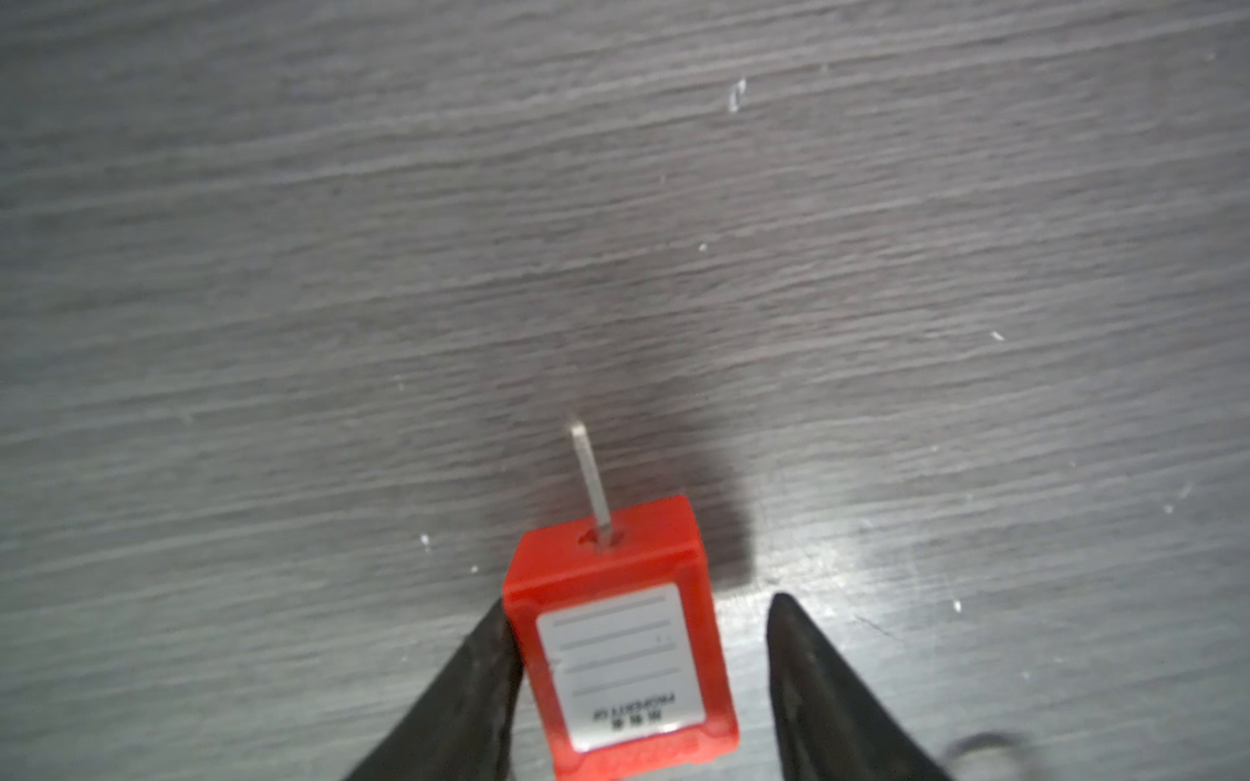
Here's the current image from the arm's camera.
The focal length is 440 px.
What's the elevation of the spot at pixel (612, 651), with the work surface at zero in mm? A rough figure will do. around 24 millimetres
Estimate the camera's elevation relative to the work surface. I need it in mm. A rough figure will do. around 95 millimetres
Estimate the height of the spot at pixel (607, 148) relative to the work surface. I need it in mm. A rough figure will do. around 0 millimetres
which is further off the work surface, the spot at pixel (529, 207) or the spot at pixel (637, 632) the spot at pixel (637, 632)
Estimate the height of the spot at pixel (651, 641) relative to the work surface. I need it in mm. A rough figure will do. around 24 millimetres
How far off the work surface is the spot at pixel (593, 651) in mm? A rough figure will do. around 24 millimetres
